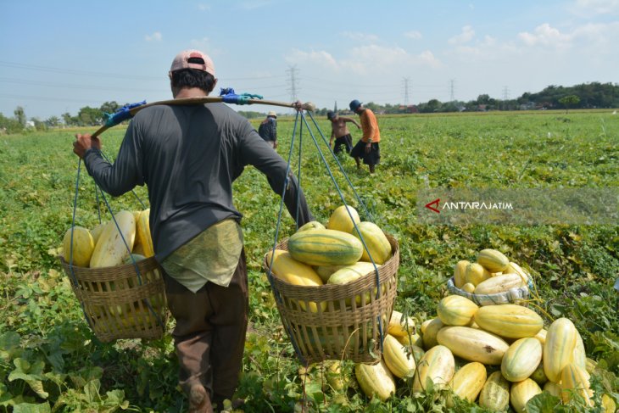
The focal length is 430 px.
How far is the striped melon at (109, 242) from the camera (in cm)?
279.3
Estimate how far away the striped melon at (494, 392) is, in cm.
273.0
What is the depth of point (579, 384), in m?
2.561
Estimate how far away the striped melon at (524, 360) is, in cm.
276.6
